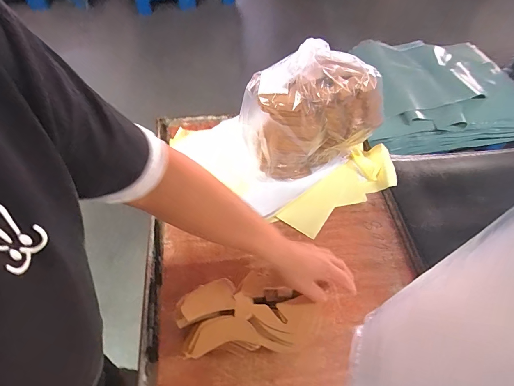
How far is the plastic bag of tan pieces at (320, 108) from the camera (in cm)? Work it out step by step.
Endpoints: (251, 150), (375, 68)
True size ≈ 28.7 cm
Size in the image = √((375 − 251)² + (150 − 68)²) = 149 px
Focal length ≈ 320 px
Depth = focal length × true size / size in the image = 320 × 28.7 / 149 = 61.6 cm
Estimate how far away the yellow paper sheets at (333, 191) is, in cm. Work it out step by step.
Endpoints: (271, 221), (386, 147)
True size ≈ 29.0 cm
Size in the image = √((386 − 271)² + (221 − 147)²) = 137 px
Depth = focal length × true size / size in the image = 320 × 29.0 / 137 = 67.7 cm
